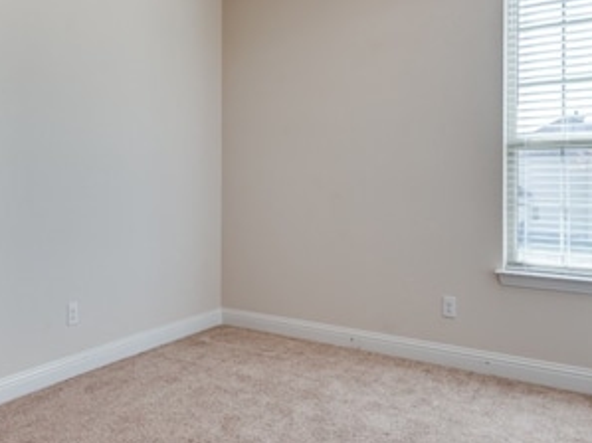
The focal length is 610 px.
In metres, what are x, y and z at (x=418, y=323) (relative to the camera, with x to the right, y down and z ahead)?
(0.74, 0.63, 4.04)

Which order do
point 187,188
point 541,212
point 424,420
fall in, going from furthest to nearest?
point 187,188
point 541,212
point 424,420

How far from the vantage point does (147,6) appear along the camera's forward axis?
12.8ft

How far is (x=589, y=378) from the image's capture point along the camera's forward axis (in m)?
3.57

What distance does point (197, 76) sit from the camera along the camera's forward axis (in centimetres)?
441

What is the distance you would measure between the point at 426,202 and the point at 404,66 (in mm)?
872

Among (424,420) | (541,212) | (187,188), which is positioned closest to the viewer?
(424,420)

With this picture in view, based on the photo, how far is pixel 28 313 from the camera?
10.4 ft

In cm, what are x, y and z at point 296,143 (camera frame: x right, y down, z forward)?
(-2, -57, 439)

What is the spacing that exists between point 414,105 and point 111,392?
2489 millimetres

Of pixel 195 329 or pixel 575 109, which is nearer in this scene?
pixel 575 109

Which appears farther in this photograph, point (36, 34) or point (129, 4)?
point (129, 4)

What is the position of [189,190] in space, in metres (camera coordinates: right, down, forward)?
(-0.79, -0.23, 4.40)

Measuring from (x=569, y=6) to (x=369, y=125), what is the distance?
1281mm

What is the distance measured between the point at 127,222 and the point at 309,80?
5.27ft

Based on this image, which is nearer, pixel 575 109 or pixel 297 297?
pixel 575 109

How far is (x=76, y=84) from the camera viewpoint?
3.37 m

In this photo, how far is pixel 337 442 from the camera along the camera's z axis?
2.78 meters

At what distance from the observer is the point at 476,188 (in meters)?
3.81

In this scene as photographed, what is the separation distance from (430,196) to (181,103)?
1.80 meters

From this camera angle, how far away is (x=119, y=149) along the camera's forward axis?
3734mm

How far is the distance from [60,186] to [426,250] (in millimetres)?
2266

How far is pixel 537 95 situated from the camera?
12.0 ft
